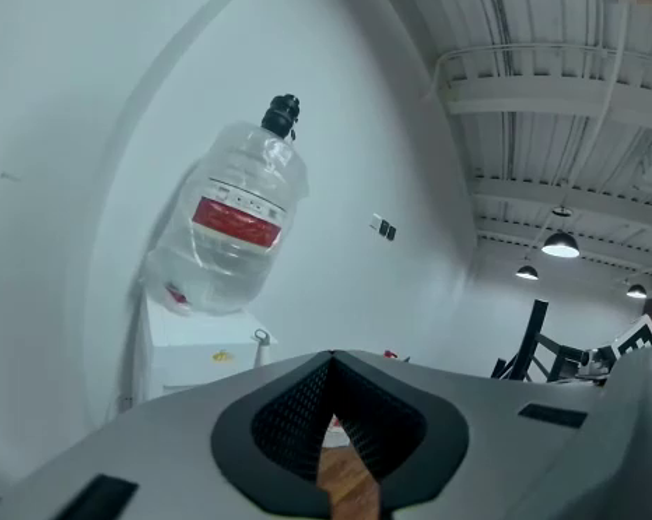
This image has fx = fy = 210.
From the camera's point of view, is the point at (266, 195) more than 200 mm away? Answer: Yes.
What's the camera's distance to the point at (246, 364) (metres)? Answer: 0.467 m.
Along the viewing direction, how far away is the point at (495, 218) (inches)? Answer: 165.7 in.
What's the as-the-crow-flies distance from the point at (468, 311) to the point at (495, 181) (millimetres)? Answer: 3443 mm.
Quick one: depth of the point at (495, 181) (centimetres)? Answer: 278.8 cm.
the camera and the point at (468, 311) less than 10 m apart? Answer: Yes.
